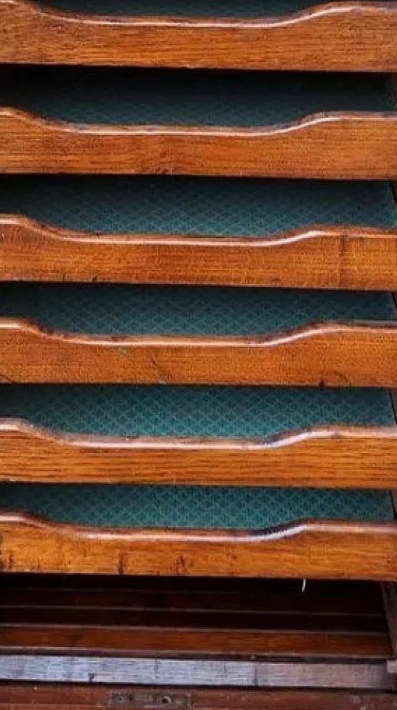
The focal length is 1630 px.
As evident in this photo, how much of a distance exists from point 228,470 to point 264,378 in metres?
0.10

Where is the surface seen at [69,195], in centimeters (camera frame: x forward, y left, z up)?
(171, 14, 17)

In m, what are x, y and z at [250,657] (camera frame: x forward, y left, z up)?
(1.74, -0.05, -0.32)

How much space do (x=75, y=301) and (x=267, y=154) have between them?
0.32m

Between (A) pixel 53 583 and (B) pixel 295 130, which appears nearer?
(B) pixel 295 130

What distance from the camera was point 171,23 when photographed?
4.66 feet

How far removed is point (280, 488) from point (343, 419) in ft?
0.43

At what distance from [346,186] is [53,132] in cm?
42

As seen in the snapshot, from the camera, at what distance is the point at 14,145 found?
57.7 inches

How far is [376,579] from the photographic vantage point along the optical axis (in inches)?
67.0

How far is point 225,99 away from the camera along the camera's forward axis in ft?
5.66

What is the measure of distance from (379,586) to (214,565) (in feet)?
1.12

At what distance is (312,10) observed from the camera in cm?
143

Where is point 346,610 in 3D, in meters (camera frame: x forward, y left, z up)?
(1.86, -0.17, -0.29)

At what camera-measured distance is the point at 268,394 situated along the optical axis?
1.75m

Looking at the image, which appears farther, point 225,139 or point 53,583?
point 53,583

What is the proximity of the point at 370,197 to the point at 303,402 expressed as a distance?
23 centimetres

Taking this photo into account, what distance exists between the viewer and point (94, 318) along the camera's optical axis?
65.5 inches

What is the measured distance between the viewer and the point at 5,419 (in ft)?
5.17

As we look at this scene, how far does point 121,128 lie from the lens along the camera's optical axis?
147 cm
